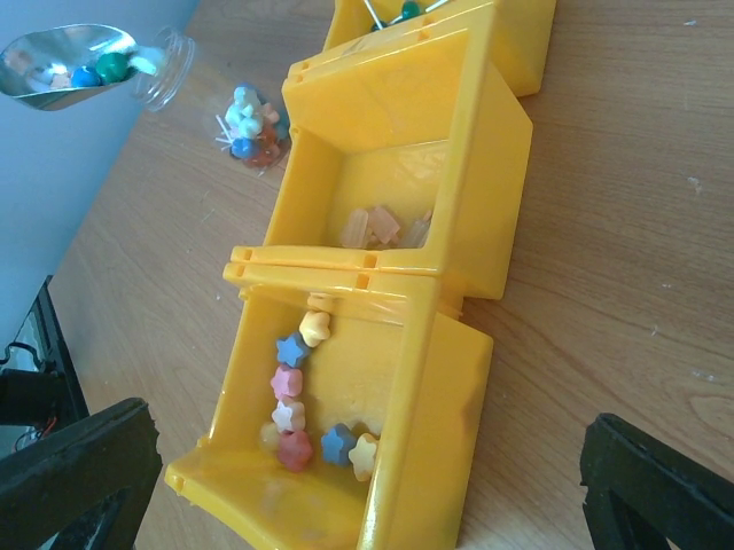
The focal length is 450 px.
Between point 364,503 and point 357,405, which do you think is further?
point 357,405

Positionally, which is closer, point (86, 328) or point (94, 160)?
point (86, 328)

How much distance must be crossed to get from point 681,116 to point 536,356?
0.13 meters

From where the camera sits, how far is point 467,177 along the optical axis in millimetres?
179

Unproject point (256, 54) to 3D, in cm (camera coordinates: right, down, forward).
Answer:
(-12.6, -24.9, 50.6)

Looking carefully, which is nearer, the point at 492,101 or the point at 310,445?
the point at 492,101

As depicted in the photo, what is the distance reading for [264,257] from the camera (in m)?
0.24

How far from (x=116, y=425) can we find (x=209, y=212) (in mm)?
403

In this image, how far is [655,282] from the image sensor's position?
0.19 m

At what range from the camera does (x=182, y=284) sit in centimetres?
44.4

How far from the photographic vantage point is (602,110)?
0.744 feet

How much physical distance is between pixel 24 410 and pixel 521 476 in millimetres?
552

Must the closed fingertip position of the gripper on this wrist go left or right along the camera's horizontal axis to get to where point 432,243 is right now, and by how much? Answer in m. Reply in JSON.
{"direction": "right", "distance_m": 0.024}

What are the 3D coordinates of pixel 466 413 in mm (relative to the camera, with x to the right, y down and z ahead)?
(45, 63, 205)

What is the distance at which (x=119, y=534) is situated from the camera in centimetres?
8.2

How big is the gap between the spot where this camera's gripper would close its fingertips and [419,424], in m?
0.08

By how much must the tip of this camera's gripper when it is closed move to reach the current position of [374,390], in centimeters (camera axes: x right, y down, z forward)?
(0.3, 3.3, 16.4)

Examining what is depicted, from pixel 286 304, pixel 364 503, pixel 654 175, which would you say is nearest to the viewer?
pixel 654 175

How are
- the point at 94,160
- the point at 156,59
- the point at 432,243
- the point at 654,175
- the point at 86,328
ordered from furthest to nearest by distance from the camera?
the point at 94,160 → the point at 86,328 → the point at 156,59 → the point at 654,175 → the point at 432,243

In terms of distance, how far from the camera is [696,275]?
18.0 centimetres

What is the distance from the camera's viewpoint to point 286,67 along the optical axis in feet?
1.48

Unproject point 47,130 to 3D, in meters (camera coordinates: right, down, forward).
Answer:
(-0.491, -0.221, 0.681)

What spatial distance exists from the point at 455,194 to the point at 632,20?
0.16 metres

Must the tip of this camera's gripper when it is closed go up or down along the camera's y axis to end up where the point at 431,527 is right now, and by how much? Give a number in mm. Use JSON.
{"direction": "down", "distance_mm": 72}

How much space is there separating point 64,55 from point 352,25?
220 mm

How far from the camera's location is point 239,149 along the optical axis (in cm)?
38.9

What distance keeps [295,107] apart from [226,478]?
0.22m
